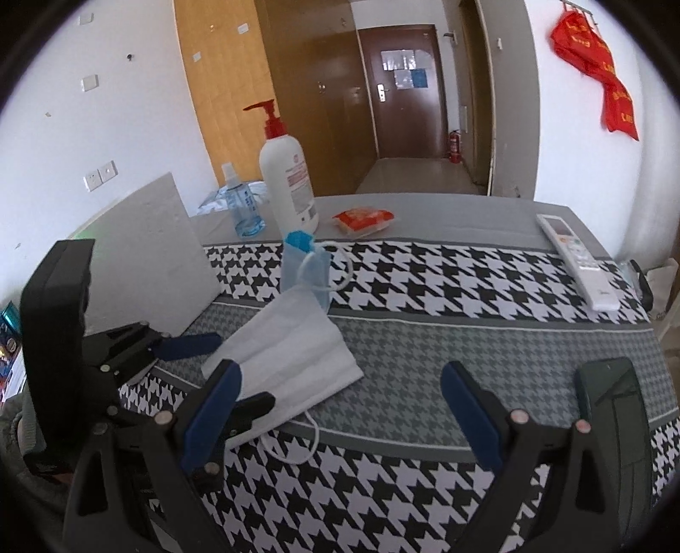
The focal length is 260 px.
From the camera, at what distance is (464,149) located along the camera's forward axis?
2.57m

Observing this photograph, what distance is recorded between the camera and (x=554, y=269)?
22.6 centimetres

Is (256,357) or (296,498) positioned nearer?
(296,498)

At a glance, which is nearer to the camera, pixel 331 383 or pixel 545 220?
pixel 331 383

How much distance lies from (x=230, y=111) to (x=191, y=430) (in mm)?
1626

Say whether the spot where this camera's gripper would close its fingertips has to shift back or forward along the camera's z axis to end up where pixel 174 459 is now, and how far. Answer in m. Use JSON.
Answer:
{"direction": "back", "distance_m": 0.081}

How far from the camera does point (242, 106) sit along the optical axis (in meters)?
1.11

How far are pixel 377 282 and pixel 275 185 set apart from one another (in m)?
0.17

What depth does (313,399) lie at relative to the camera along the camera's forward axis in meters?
0.17

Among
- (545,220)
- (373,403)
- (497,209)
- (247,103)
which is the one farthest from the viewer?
(247,103)

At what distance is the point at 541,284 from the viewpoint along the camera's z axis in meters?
0.22

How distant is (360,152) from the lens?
8.532ft

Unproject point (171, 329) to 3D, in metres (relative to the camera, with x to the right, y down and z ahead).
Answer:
(-0.186, 0.044, 0.241)

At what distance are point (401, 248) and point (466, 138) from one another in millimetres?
3000

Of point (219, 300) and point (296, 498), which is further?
point (219, 300)

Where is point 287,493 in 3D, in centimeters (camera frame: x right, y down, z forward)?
(-3.4, 12.9, 12.6)

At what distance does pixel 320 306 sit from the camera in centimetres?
21.4

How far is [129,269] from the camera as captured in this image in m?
0.19

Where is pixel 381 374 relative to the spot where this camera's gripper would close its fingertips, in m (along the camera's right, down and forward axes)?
(0.029, 0.026, 0.055)

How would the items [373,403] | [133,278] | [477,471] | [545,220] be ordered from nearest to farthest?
[477,471] → [373,403] → [133,278] → [545,220]

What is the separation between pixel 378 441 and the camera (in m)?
0.15

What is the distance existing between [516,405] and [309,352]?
0.16 m

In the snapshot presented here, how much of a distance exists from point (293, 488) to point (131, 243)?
24.3cm

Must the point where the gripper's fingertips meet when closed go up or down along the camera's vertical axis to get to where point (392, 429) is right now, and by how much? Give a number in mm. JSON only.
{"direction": "down", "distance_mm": 55}

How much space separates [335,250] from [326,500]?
0.27 m

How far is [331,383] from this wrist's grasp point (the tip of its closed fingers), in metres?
0.06

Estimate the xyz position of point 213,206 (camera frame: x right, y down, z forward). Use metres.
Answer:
(-0.745, -0.488, 1.349)
